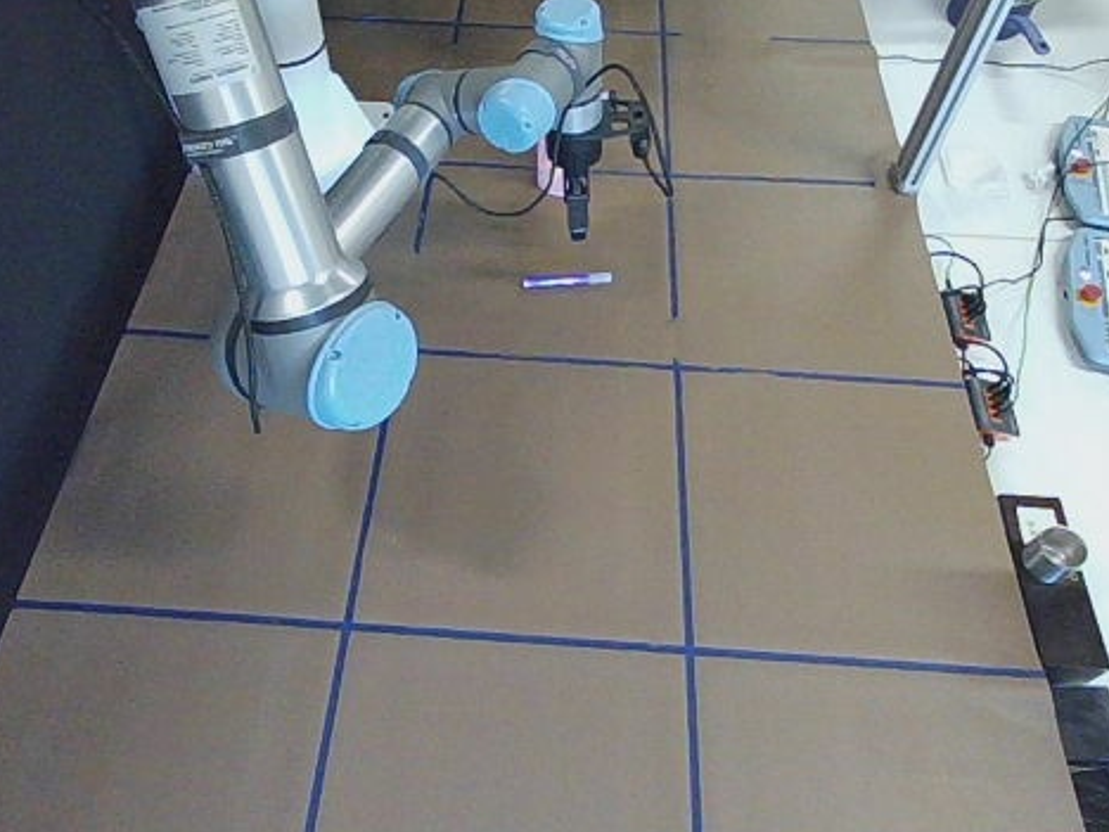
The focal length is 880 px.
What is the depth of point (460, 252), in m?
1.36
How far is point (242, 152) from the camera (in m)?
0.67
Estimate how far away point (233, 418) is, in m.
1.19
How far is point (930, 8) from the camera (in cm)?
192.6
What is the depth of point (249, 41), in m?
0.65
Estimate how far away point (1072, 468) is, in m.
1.26
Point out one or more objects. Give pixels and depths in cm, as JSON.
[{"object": "aluminium frame post", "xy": [970, 62], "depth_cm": 123.6}, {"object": "metal cup", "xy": [1055, 553], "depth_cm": 109.2}]
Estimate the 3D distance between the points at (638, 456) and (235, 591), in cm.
53.2
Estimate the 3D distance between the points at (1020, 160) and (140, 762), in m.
1.73
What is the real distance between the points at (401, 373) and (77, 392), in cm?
78.5
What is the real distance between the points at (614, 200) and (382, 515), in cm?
65.8
